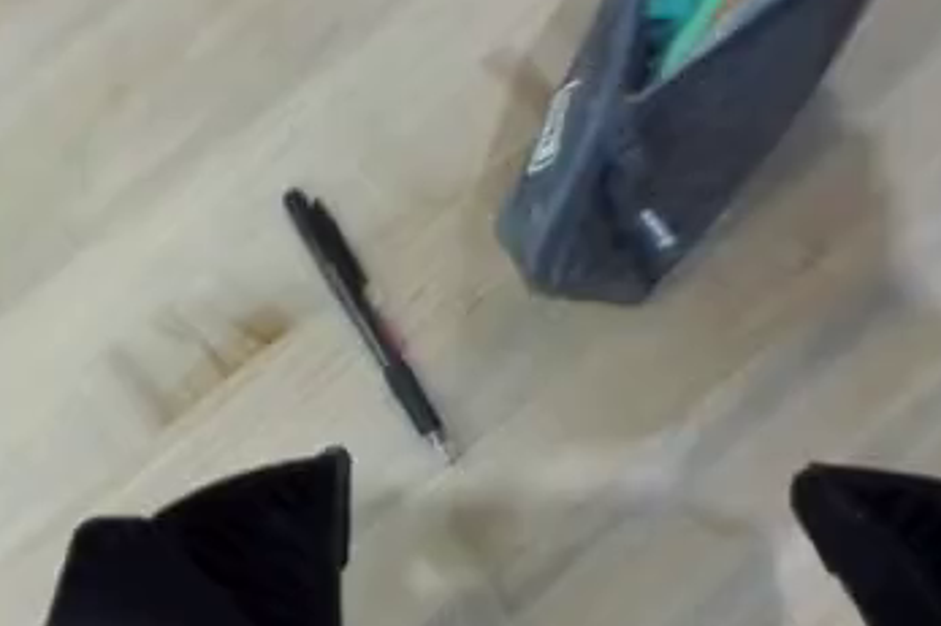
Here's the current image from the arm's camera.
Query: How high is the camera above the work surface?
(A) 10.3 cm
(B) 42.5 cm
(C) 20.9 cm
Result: B
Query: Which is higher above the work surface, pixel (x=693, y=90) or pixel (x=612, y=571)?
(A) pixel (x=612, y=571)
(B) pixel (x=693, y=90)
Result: B
